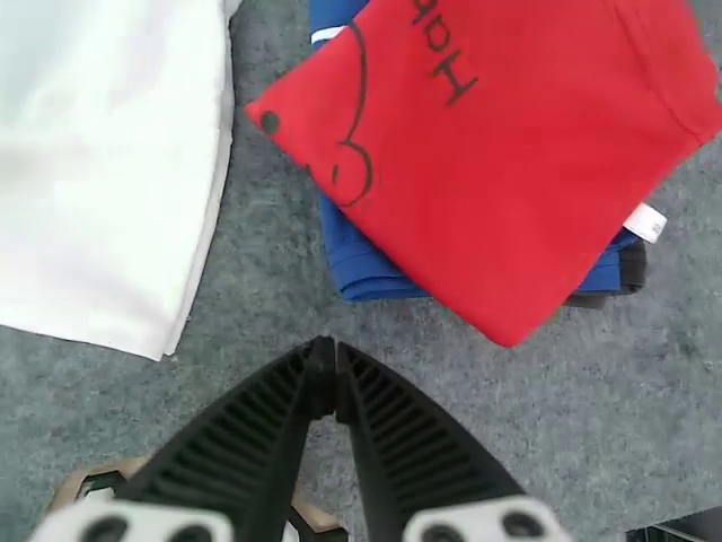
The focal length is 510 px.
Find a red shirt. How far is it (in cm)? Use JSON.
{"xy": [530, 192], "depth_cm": 21.3}
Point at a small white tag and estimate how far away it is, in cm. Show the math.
Location: (645, 221)
Edges: (631, 213), (660, 232)
Apparent size = √((660 - 631)² + (232 - 213)²) = 35 px
Physical size ≈ 1.6 cm
Depth = focal length · physical size / apparent size = 510 · 1.6 / 35 = 23.3 cm
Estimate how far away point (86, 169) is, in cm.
22.1
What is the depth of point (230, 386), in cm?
23.9
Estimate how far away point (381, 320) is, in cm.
25.5
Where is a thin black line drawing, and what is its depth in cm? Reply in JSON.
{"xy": [364, 77], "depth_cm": 19.9}
